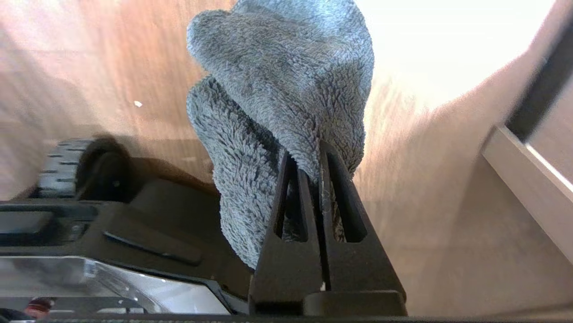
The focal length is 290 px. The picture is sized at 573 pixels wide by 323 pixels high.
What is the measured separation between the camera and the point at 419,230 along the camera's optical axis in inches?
26.33

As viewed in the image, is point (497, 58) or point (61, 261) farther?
point (497, 58)

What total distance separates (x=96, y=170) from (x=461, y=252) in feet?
2.707

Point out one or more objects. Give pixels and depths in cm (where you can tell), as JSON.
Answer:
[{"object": "fuzzy grey-teal cloth", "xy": [287, 85]}, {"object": "pale skirting", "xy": [528, 179], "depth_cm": 40.1}]

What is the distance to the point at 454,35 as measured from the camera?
39.1 cm

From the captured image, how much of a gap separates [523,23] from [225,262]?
20.82 inches

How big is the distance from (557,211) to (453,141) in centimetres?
18.7

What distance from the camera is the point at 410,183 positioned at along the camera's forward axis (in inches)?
22.54

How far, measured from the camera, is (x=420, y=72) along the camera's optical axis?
424 mm

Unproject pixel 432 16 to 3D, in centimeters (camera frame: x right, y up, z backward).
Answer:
(19.4, 18.6, -37.6)

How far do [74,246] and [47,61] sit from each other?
0.282m

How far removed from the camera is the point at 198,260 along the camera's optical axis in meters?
0.377

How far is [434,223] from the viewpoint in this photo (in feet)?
2.137

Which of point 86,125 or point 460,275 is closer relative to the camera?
point 86,125

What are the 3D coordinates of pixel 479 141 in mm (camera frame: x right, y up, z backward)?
(346, 29, -507)

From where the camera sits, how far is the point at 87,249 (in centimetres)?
30.1

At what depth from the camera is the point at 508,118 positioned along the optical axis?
0.471 metres

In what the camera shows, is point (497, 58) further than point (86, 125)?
No
